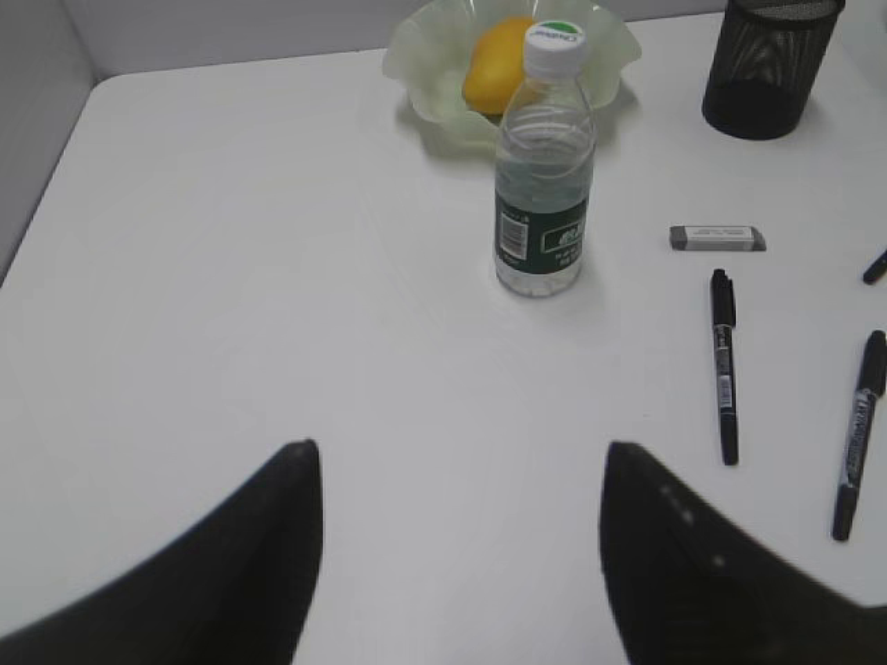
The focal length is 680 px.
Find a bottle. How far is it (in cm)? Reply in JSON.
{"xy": [546, 130], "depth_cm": 36.7}
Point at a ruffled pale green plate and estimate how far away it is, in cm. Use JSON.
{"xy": [433, 45], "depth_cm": 61.7}
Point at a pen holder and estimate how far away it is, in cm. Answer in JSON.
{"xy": [774, 40], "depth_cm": 49.0}
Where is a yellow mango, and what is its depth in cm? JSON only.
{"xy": [494, 76], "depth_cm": 55.5}
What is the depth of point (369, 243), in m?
0.502
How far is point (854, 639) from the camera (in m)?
0.064
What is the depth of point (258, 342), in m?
0.446
